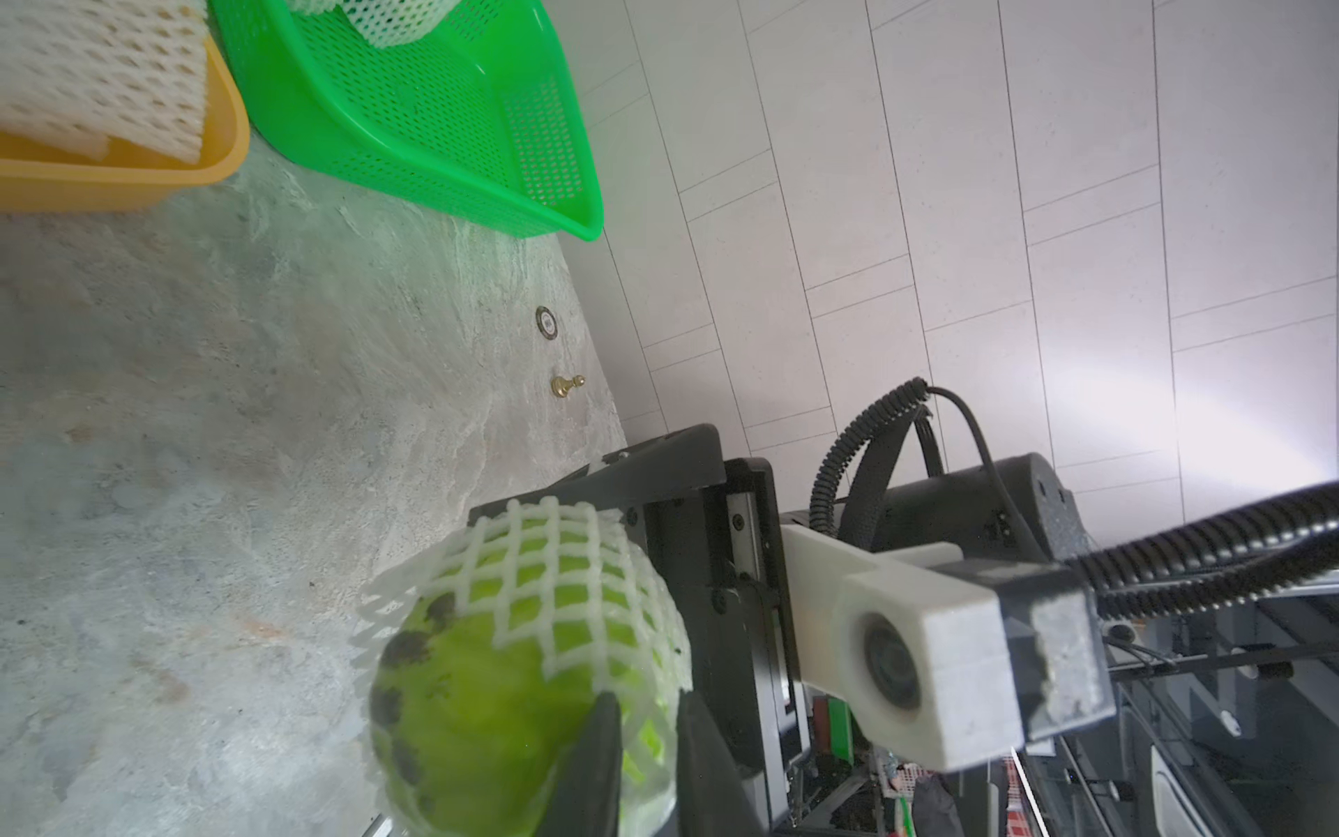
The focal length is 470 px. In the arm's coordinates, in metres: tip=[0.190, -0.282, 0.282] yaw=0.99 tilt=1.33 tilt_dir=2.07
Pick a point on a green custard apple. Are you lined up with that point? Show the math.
Green custard apple: at (471, 710)
Spot straight below the gripper: (93, 729)
Offset right in the image ≈ -0.022 m (measured in the arm's xy plane; from this camera angle, the point appears right of the landing spot)
Offset up in the image ≈ -0.001 m
Image right, in the arm's axes = (cos(yaw), sin(yaw)) = (cos(0.99), sin(0.99)) = (0.549, 0.836)
Image up, in the arm's axes = (-sin(yaw), cos(yaw)) = (-0.836, 0.549)
Move = offset right × image right + offset up × image up = -0.022 × (0.549, 0.836) + (-0.001) × (-0.836, 0.549) = (-0.011, -0.019) m
New position = tip + move = (0.190, -0.282) + (-0.011, -0.019) = (0.179, -0.301) m
Length of the move = √((-0.011)² + (-0.019)²) = 0.022 m
Lined up (within 0.02 m)? 0.022 ≥ 0.02, so no
